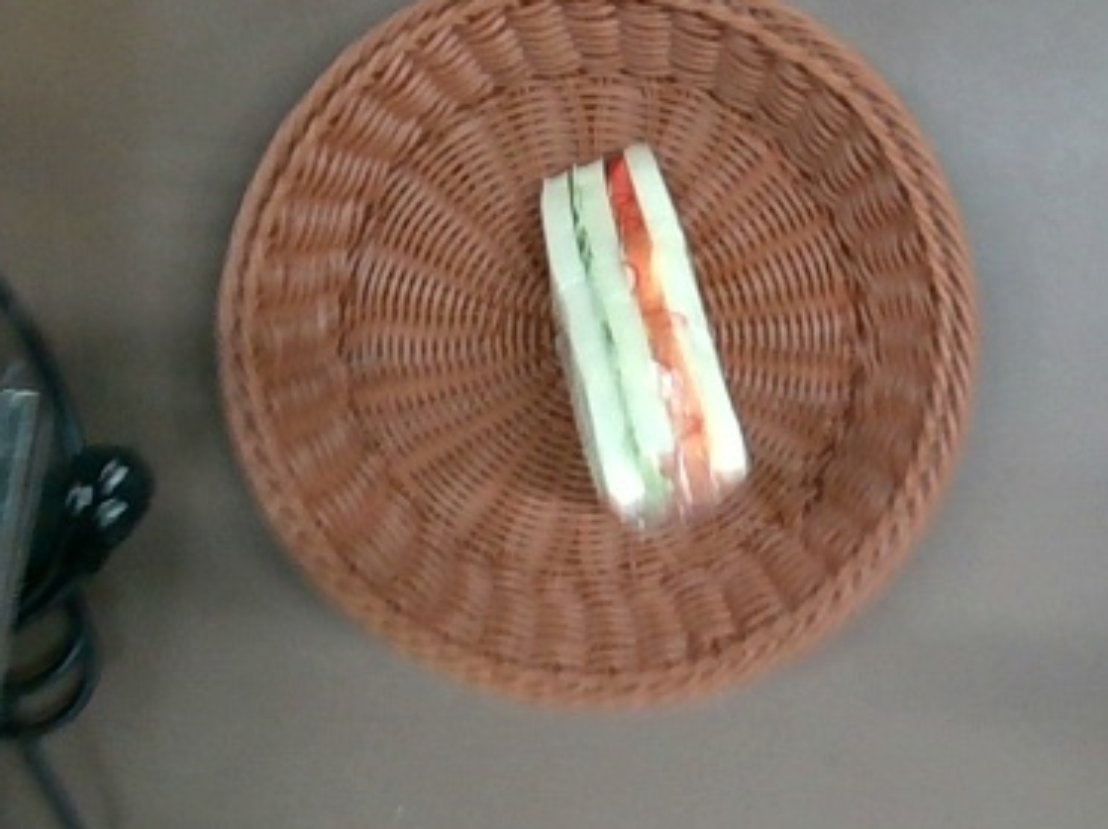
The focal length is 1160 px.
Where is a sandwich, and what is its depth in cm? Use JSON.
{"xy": [646, 340], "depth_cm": 40.4}
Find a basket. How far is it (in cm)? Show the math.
Position in the image: (369, 358)
Edges: (218, 331), (975, 331)
Size in pixels = 975 - 218 = 757 px
True size ≈ 29.3 cm
Distance = focal length * true size / size in pixels = 1160 * 29.3 / 757 = 44.9 cm
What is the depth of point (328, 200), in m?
0.456
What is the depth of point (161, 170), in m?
0.479
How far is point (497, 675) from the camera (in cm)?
46.7
